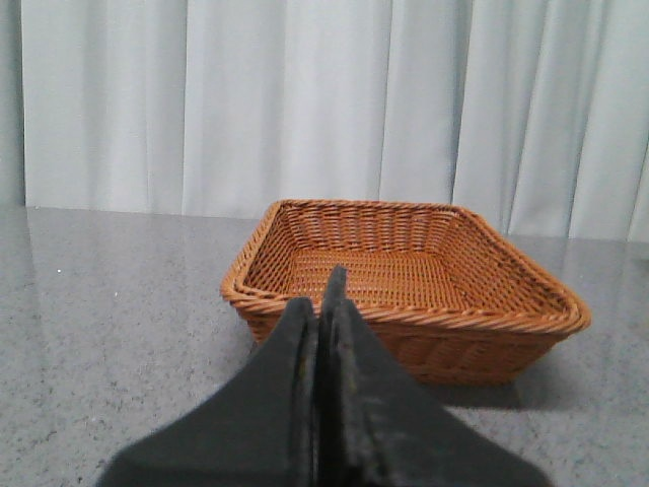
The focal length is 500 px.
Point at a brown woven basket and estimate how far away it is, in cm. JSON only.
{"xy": [427, 294], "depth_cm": 47.7}
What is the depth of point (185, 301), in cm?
46.7
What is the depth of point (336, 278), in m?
0.135
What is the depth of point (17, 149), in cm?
78.8
